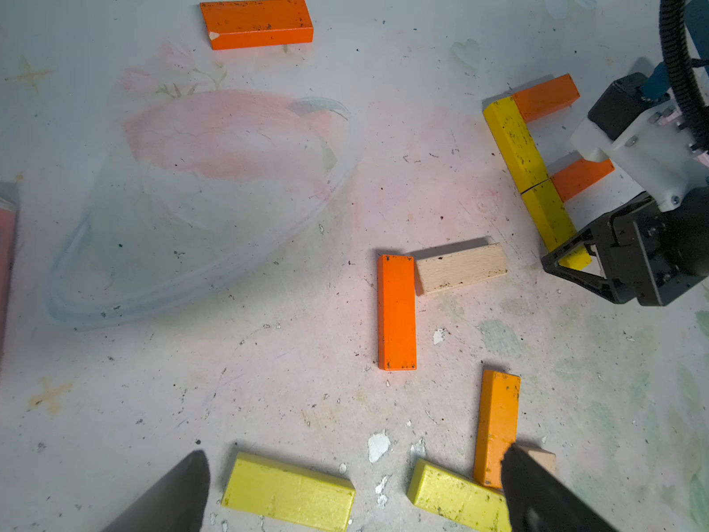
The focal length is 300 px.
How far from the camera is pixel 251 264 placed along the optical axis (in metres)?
0.24

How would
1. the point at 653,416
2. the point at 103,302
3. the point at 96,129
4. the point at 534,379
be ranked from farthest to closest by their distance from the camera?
the point at 653,416
the point at 534,379
the point at 96,129
the point at 103,302

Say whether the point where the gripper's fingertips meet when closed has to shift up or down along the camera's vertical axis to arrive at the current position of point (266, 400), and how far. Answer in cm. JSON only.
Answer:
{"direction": "down", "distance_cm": 4.0}

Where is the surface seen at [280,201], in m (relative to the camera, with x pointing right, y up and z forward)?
(-0.062, 0.049, 0.252)

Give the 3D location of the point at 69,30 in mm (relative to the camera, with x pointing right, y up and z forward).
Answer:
(-220, 170, 241)

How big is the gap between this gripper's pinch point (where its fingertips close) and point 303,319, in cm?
15.2

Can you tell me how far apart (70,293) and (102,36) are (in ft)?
0.63

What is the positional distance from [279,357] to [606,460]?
1.056 feet

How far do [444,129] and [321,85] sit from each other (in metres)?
0.12

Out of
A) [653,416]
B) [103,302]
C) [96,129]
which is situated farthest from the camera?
[653,416]

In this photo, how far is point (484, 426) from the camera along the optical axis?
24.6cm

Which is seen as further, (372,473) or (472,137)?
(472,137)

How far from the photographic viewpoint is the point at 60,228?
0.701ft

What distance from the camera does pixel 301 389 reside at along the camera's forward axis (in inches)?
8.97

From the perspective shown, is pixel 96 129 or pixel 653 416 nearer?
pixel 96 129

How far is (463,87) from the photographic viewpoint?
0.32 meters

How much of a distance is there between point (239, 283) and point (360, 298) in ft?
0.32

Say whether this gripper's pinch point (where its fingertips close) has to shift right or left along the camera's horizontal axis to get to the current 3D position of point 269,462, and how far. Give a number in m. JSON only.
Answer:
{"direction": "left", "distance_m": 0.062}

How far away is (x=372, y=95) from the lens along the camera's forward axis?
0.953 ft

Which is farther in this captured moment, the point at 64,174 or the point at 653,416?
the point at 653,416

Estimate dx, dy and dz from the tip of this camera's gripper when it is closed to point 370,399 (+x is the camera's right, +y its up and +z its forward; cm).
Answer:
(1.2, -4.7, 14.5)

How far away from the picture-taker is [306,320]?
0.24 metres

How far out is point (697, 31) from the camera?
1.528 ft

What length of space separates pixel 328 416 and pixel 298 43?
30.5 centimetres

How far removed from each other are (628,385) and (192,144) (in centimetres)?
46.1

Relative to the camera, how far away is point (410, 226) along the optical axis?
0.900ft

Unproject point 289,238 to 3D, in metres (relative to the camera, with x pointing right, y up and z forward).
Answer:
(-0.054, 0.020, 0.248)
